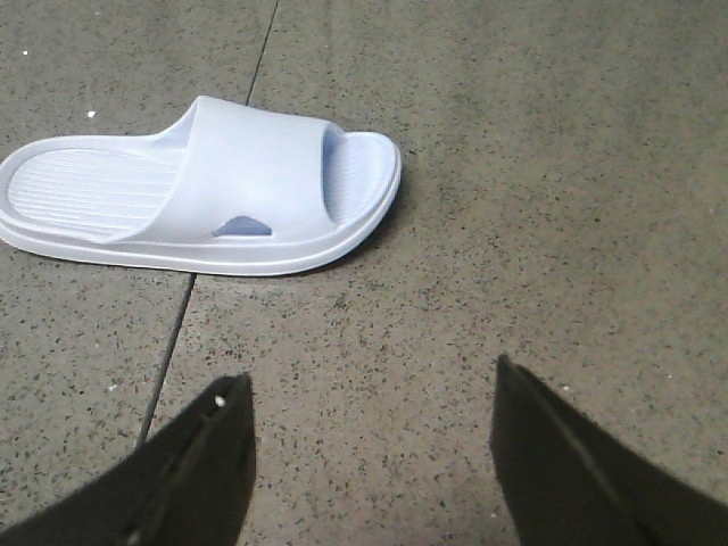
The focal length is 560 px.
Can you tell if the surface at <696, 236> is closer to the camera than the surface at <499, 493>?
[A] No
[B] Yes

A

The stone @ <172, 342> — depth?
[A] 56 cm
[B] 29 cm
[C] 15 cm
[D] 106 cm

B

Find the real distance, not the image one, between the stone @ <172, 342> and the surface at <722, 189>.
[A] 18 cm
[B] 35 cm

B

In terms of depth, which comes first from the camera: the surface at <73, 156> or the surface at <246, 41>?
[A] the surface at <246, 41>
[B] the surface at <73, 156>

B

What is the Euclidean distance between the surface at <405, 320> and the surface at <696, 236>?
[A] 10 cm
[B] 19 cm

B

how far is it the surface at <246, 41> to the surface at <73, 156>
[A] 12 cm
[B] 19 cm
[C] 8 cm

B

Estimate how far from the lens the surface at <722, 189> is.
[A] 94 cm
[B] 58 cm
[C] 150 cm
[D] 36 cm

D

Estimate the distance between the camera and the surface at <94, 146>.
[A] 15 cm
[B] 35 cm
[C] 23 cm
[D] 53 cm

B

